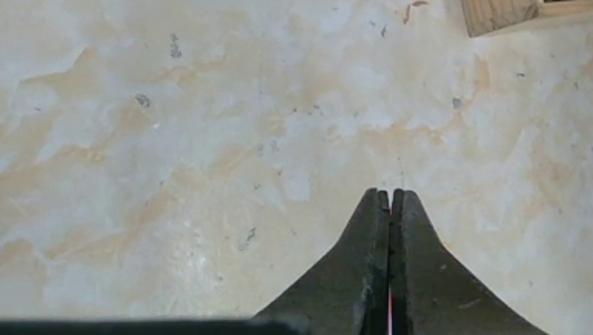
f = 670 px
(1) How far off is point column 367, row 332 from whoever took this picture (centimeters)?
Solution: 7.7 centimeters.
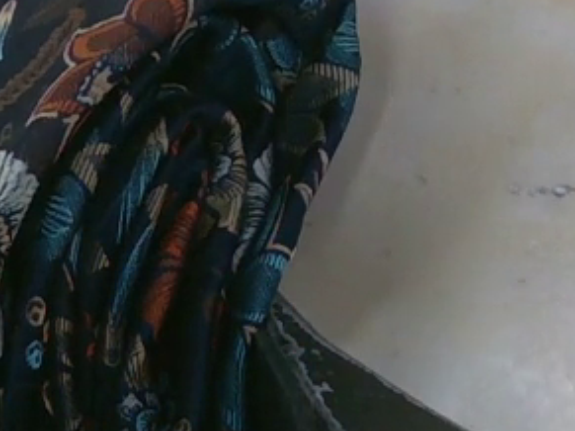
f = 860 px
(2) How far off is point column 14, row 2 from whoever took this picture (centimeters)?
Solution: 12.9 centimeters.
